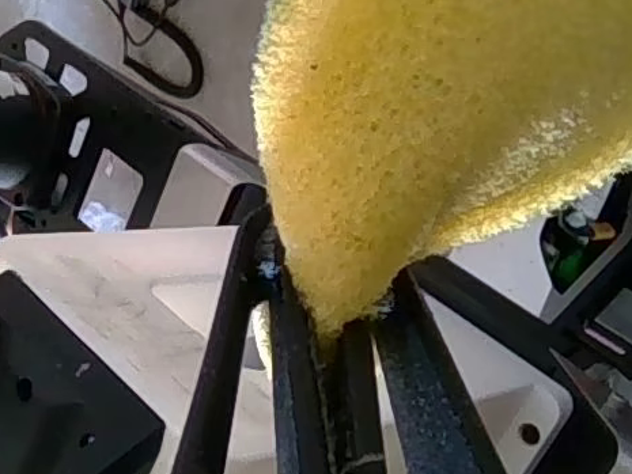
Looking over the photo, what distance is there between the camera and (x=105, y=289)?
32.5cm

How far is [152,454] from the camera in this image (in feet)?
0.87

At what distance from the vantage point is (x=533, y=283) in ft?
3.89

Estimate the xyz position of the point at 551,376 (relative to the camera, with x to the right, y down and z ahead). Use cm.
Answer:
(11.8, 7.2, 45.6)

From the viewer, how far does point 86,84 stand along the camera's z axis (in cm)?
62.6

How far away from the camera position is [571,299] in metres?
0.99

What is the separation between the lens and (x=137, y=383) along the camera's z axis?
0.28 metres

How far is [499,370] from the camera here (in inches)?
17.14

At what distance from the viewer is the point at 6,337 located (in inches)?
11.36

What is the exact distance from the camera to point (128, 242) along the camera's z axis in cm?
37.3
